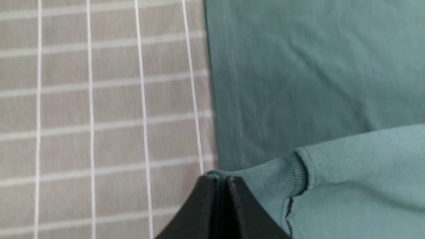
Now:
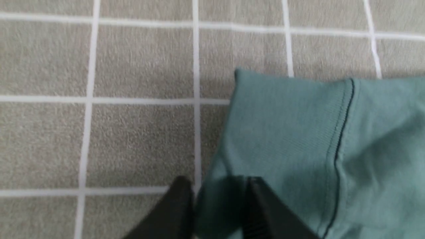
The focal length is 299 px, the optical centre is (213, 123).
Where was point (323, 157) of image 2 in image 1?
out of view
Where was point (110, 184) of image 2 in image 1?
out of view
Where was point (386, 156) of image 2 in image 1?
out of view
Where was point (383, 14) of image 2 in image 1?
out of view
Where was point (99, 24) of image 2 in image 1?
out of view
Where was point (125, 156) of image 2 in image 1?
out of view
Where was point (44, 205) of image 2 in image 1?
out of view
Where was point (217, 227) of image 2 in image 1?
out of view
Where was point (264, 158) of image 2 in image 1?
out of view
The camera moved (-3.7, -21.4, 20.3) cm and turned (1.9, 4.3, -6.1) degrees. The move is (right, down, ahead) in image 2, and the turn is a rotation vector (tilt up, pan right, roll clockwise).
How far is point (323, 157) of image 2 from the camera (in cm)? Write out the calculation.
Match in image 1: out of view, so can't triangulate
Depth by eye ≈ 12.5 cm
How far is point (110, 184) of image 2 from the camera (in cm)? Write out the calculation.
Match in image 1: out of view, so can't triangulate
Depth by eye ≈ 12.0 cm
